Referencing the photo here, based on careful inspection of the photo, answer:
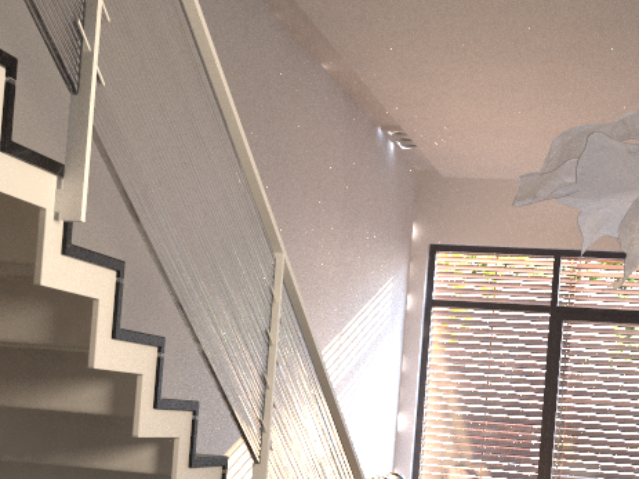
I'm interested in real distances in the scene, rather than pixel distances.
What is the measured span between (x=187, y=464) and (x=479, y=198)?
24.6ft

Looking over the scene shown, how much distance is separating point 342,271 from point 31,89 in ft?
14.5

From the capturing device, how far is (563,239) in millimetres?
10527

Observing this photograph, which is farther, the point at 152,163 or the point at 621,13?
the point at 621,13

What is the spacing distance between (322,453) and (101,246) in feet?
4.04

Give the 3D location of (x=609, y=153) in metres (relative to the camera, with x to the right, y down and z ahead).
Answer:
(0.46, -0.13, 1.96)

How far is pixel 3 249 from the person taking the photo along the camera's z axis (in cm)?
284

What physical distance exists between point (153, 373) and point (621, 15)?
3.76m

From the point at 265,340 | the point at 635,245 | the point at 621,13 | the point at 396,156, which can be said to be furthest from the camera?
the point at 396,156

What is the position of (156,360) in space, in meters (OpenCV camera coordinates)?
(-0.45, 0.33, 3.36)

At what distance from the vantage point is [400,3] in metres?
6.32

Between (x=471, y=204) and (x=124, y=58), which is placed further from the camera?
(x=471, y=204)

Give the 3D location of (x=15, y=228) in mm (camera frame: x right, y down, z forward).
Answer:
(-692, -22, 2841)

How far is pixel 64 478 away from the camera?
3989 millimetres

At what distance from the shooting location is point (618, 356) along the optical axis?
34.2 feet

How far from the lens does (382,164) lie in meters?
9.71

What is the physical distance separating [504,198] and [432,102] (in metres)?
2.76

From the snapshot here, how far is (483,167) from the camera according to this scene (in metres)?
10.0

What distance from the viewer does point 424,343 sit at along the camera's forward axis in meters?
10.8

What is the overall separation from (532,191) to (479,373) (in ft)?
28.6

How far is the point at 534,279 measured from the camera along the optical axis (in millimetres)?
10720

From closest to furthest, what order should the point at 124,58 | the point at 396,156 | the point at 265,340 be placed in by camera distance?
1. the point at 124,58
2. the point at 265,340
3. the point at 396,156

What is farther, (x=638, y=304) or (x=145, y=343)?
(x=638, y=304)
